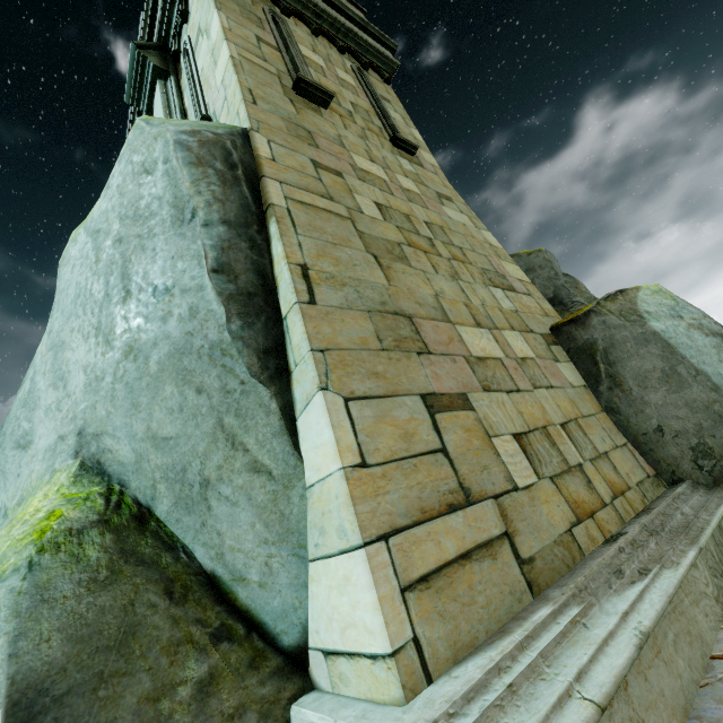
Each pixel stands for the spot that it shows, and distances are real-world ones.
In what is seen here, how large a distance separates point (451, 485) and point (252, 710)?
1240mm

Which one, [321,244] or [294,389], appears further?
[321,244]

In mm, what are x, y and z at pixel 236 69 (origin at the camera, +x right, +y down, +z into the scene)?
(-1296, -3031, 3752)

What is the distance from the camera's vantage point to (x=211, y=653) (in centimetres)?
151

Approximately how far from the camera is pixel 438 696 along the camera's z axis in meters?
1.16

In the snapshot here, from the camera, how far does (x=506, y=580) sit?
1699mm

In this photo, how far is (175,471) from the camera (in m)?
1.93

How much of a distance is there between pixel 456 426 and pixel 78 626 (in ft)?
6.41

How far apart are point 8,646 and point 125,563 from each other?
41cm

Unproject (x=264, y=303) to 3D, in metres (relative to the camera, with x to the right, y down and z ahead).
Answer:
(-0.59, -0.35, 2.21)

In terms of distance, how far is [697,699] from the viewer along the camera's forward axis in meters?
1.50

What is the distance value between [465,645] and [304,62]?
249 inches

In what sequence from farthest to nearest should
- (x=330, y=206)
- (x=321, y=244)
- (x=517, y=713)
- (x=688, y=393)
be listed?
1. (x=688, y=393)
2. (x=330, y=206)
3. (x=321, y=244)
4. (x=517, y=713)

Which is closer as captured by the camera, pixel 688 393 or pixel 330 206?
pixel 330 206

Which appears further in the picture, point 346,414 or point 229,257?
point 229,257

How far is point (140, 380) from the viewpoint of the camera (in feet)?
6.88

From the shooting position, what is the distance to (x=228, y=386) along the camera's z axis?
1965mm

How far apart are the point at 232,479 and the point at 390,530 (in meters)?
0.87

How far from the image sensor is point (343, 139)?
4297 millimetres

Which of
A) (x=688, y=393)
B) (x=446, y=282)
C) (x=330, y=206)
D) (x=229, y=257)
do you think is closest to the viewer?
(x=229, y=257)

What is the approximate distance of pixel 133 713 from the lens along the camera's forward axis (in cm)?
129

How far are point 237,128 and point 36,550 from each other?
3094mm

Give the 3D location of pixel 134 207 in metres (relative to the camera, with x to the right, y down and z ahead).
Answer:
(-1.61, -1.10, 2.57)
